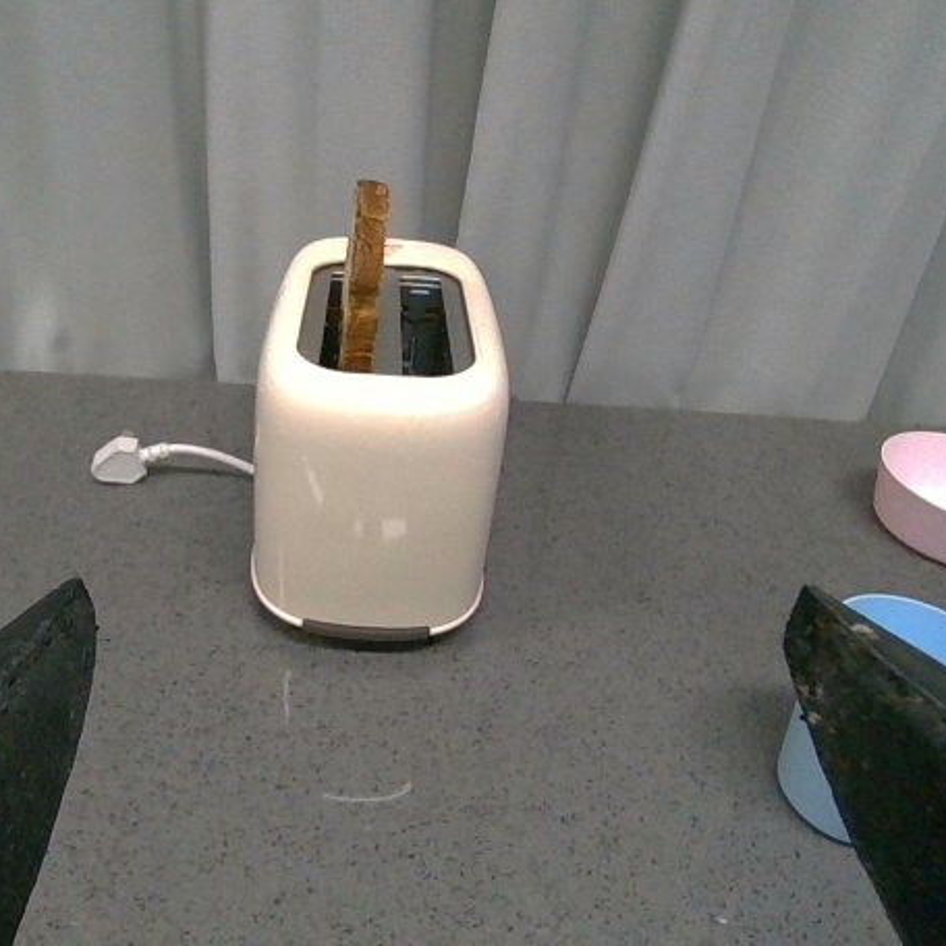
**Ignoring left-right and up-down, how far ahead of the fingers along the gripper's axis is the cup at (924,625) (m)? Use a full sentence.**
Ignoring sideways offset, the cup at (924,625) is ahead of the fingertips along the approach axis by 0.224 m.

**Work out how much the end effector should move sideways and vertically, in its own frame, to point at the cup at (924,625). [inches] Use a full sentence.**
Aligning the claw with the cup at (924,625) in the end effector's frame takes 10.4 in right and 7.9 in down.

